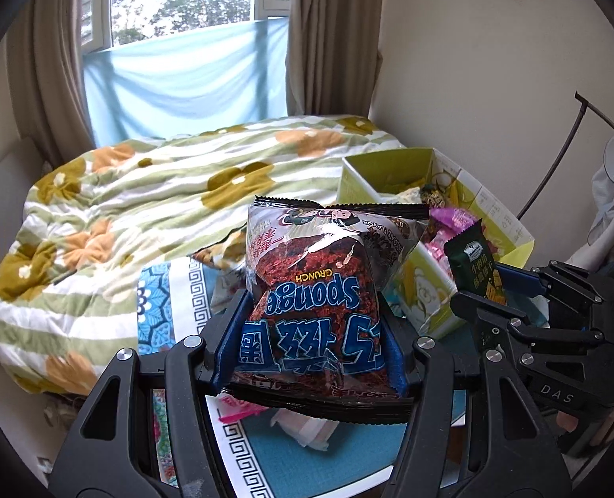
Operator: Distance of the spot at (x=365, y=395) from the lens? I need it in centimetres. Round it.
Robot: 8
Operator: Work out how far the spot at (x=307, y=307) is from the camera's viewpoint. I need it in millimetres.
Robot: 87
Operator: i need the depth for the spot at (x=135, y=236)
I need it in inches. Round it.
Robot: 25
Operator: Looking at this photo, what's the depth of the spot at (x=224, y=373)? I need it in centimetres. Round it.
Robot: 7
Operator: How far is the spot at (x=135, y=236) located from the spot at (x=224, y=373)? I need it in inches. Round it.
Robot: 31
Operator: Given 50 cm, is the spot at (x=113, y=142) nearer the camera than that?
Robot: no
